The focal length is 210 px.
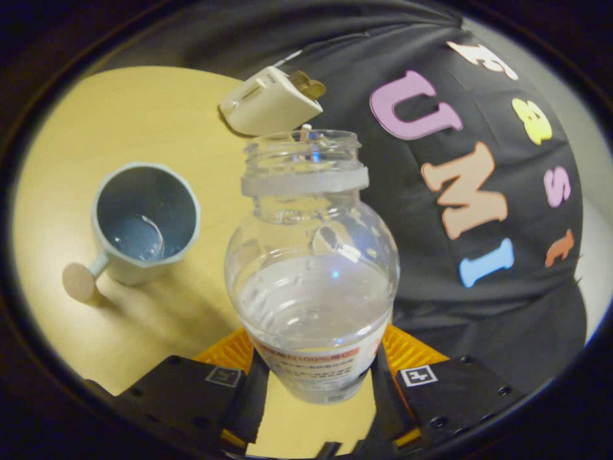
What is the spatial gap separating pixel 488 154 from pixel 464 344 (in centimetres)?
99.3

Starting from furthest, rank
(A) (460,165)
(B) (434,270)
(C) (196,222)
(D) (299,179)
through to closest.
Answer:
(B) (434,270)
(A) (460,165)
(C) (196,222)
(D) (299,179)

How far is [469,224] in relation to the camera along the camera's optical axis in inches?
24.93

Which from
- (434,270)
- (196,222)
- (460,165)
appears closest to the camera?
(196,222)

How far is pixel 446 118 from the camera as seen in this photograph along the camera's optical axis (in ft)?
1.73

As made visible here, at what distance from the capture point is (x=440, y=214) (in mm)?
668

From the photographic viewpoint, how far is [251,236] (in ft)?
0.24

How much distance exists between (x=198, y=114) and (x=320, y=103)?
1.747 feet

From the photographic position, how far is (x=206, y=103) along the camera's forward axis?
13.94 inches

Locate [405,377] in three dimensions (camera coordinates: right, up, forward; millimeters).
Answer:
(39, -69, 57)

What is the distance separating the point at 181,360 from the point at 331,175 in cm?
11.3

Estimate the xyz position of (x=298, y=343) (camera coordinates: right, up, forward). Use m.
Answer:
(-0.004, -0.044, 0.062)

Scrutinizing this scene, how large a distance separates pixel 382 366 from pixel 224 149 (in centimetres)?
42.7

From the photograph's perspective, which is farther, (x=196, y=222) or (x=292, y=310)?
(x=196, y=222)

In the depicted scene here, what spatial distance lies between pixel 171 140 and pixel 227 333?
32.2 cm

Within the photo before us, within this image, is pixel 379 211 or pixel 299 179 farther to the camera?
pixel 379 211

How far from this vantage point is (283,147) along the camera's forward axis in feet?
0.20

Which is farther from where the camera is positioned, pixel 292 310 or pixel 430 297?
pixel 430 297

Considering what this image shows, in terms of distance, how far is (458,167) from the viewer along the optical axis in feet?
1.90

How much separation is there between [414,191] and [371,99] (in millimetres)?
435

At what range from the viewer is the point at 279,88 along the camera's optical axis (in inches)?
11.48

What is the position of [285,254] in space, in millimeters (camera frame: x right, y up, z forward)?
(-7, -9, 65)

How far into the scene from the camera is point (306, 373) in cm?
6.9
